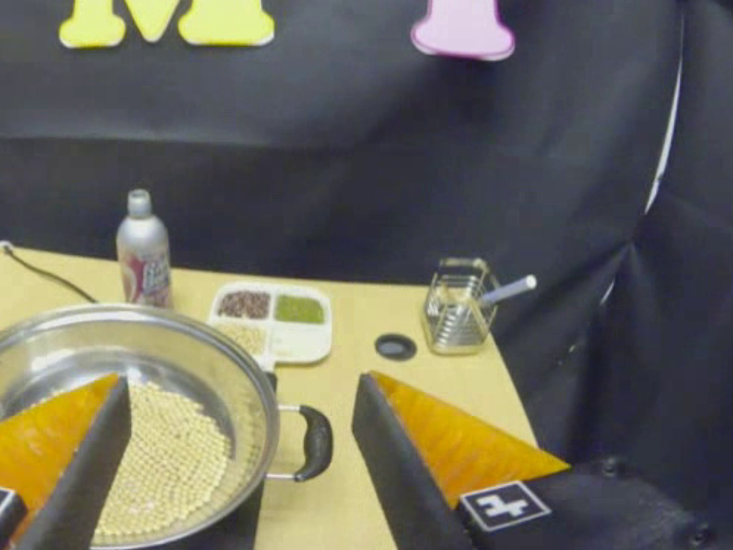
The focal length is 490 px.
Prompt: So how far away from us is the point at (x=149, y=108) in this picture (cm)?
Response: approximately 34.0 cm

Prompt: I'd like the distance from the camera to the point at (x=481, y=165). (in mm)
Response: approximately 410 mm

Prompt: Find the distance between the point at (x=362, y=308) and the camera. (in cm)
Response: approximately 36.6 cm

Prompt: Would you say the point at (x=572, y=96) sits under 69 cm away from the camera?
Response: yes

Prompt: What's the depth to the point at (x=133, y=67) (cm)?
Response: approximately 31.8 cm

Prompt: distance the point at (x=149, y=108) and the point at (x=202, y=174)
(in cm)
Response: approximately 8.0 cm

